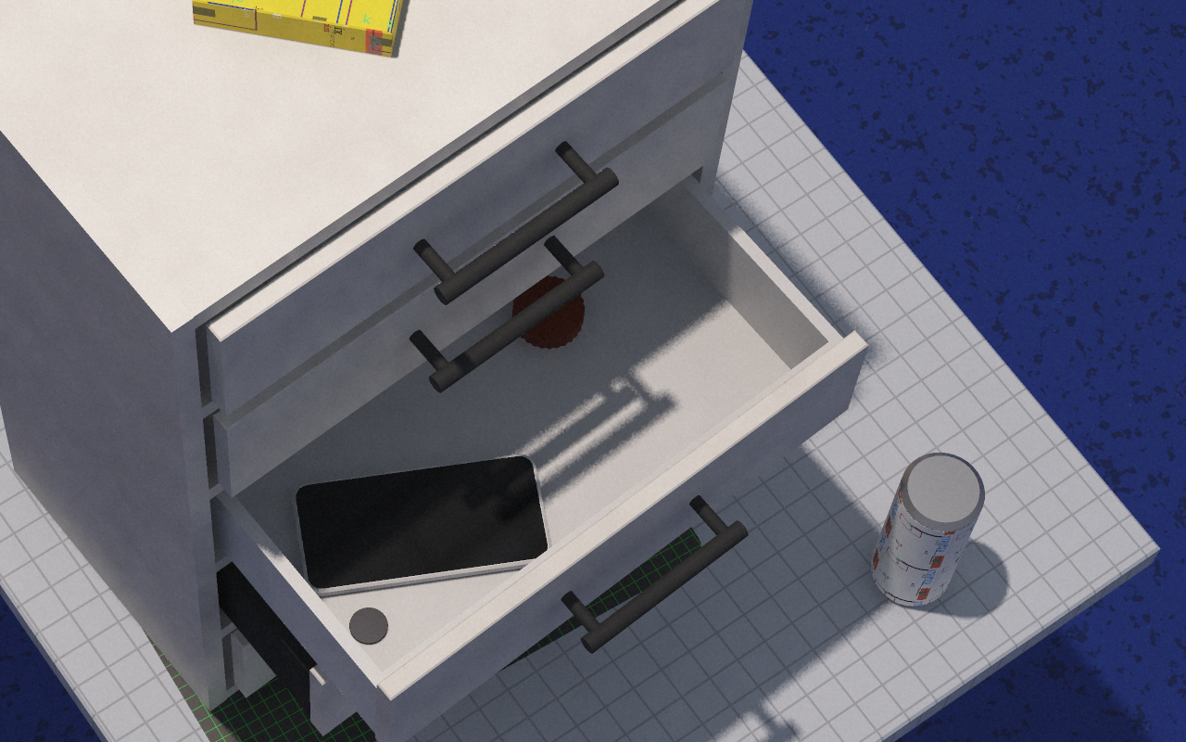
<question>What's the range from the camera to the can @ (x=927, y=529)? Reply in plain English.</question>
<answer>Its depth is about 204 cm.</answer>
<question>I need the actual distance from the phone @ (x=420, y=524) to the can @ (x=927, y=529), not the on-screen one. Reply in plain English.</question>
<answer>approx 34 cm</answer>
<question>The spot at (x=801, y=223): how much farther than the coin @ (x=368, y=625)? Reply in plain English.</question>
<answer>That's about 39 cm.</answer>
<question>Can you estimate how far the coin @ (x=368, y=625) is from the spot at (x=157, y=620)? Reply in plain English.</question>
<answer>Roughly 23 cm in a straight line.</answer>
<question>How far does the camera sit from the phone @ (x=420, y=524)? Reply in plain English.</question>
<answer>Maybe 190 cm.</answer>
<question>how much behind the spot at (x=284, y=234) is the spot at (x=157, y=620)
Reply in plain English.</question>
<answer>by 42 cm</answer>
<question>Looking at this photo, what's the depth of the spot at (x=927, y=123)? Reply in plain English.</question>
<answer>Approximately 304 cm.</answer>
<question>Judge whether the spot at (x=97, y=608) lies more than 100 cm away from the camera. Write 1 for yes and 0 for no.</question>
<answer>1</answer>
